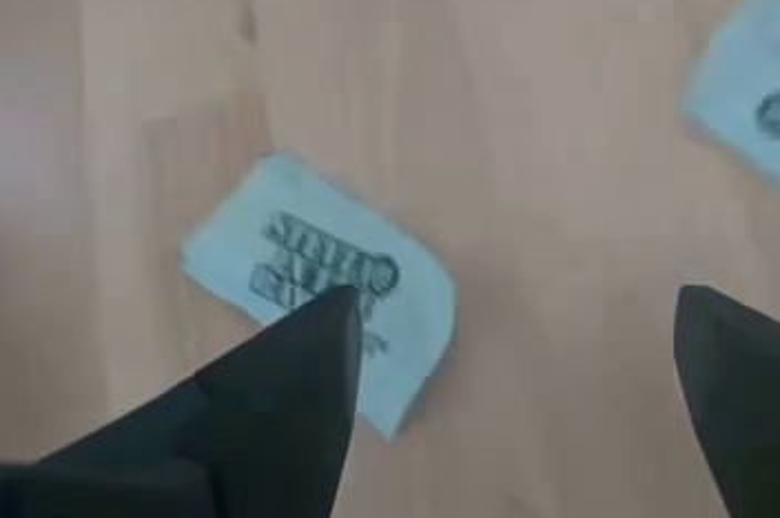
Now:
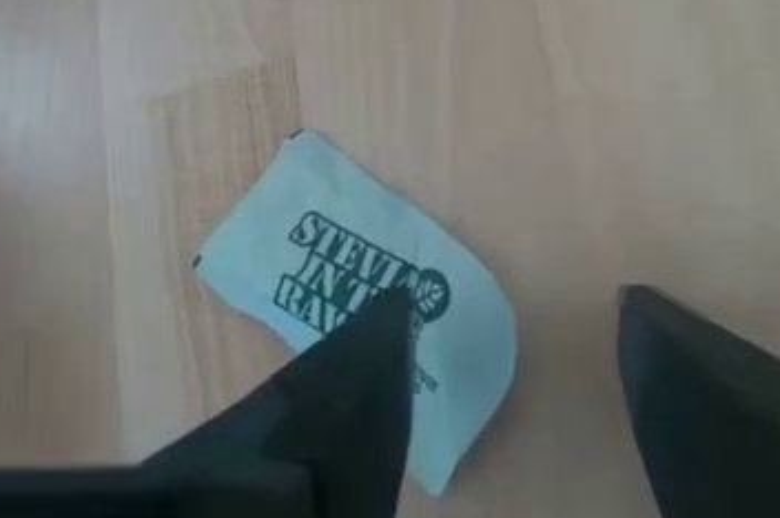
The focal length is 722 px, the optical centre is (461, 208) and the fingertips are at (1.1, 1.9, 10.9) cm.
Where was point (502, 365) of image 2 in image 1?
[442, 329]
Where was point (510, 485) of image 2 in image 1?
[454, 422]
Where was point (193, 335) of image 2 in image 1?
[176, 321]
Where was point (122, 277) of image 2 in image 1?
[107, 275]
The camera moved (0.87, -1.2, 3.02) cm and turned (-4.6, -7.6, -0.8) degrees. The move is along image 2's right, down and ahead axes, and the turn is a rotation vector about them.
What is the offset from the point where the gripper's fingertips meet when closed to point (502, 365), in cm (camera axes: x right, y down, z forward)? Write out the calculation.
Same point in image 1: (442, 329)
Lens distortion: small
Corrected for the turn = (442, 329) rotated by (4.6, 7.6, 0.8) degrees = (537, 271)
Disparity in y = 271 - 365 = -94 px
Pixels from centre = 271 - 208 = 63 px
Depth = (focal length × move down - pixels from centre × move ahead) / disparity = (722 × (-1.2) - 63 × 3.02) / (-94) = (-866.4 - 190.26) / (-94) = -1056.66 / (-94) = 11.2 cm
Right of the camera = (x - centre x) × depth / focal length = (502 - 461) × 11.2 / 722 = 0.6 cm
Down from the camera = (y - centre y) × depth / focal length = (365 - 208) × 11.2 / 722 = 2.4 cm
From the fingertips = (right, down, depth) - fingertips = (0.6, 2.4, 11.2) - (1.1, 1.9, 10.9) = (-0.5, 0.5, 0.3) cm
Between the fingers? yes
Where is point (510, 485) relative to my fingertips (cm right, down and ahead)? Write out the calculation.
Same point in image 1: (454, 422)
Lens distortion: small
Corrected for the turn = (454, 422) rotated by (4.6, 7.6, 0.8) degrees = (547, 362)
Disparity in y = 362 - 485 = -123 px
Pixels from centre = 362 - 208 = 154 px
Depth = (focal length × move down - pixels from centre × move ahead) / disparity = (722 × (-1.2) - 154 × 3.02) / (-123) = (-866.4 - 465.08) / (-123) = -1331.48 / (-123) = 10.8 cm
Right of the camera = (x - centre x) × depth / focal length = (510 - 461) × 10.8 / 722 = 0.7 cm
Down from the camera = (y - centre y) × depth / focal length = (485 - 208) × 10.8 / 722 = 4.1 cm
From the fingertips = (right, down, depth) - fingertips = (0.7, 4.1, 10.8) - (1.1, 1.9, 10.9) = (-0.4, 2.2, -0.1) cm
Between the fingers? no
